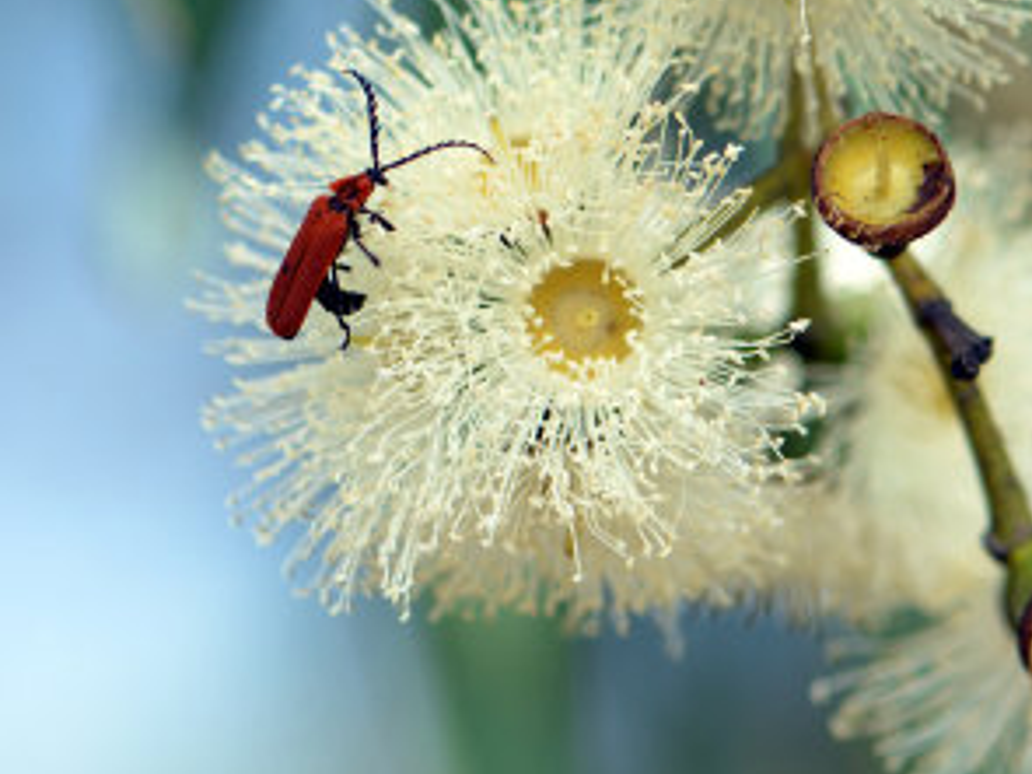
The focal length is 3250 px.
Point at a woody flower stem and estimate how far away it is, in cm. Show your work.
Location: (970, 401)
Edges: (907, 250), (1023, 541)
Apparent size = √((1023 − 907)² + (541 − 250)²) = 313 px
Physical size ≈ 1.5 cm
Depth = focal length × physical size / apparent size = 3250 × 1.5 / 313 = 15.6 cm
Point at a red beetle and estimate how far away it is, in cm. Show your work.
Location: (334, 236)
Edges: (281, 337), (376, 92)
Apparent size = √((376 − 281)² + (337 − 92)²) = 263 px
Physical size ≈ 1.2 cm
Depth = focal length × physical size / apparent size = 3250 × 1.2 / 263 = 14.8 cm
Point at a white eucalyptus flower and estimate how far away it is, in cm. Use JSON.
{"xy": [502, 323], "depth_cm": 15.8}
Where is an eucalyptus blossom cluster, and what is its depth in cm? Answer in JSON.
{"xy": [694, 257], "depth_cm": 15.6}
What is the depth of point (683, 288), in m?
0.160
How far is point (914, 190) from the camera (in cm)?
14.6
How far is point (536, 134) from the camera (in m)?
0.160
